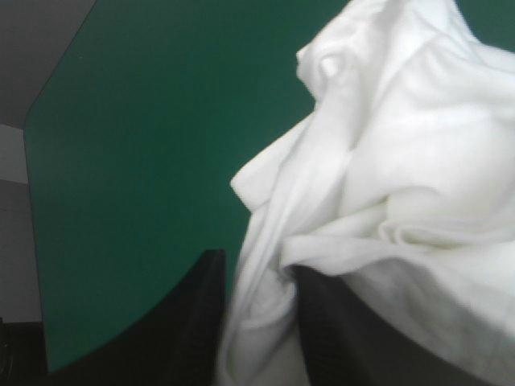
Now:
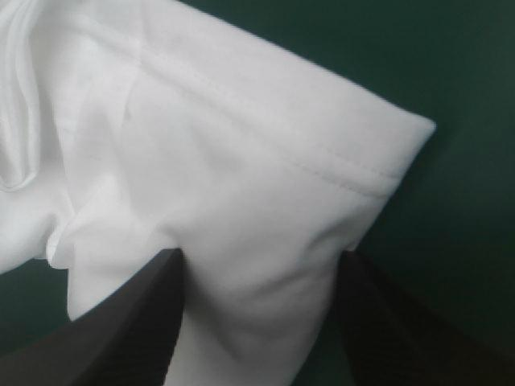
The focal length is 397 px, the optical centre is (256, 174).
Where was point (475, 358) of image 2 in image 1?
on the gripper
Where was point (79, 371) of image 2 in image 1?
on the gripper
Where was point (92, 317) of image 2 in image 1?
on the gripper
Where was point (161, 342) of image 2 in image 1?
on the gripper
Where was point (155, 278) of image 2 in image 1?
on the gripper
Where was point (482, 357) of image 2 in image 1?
on the gripper
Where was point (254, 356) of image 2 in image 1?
out of view
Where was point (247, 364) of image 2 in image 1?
out of view
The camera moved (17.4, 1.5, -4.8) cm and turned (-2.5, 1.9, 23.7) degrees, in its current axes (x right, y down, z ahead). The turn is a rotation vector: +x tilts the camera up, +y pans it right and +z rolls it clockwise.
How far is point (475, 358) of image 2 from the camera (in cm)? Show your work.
Same point in image 1: it moves with the camera, so can't triangulate
Depth by eye ≈ 6.8 cm
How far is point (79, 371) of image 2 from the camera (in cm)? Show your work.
Same point in image 1: it moves with the camera, so can't triangulate
Depth by eye ≈ 6.2 cm
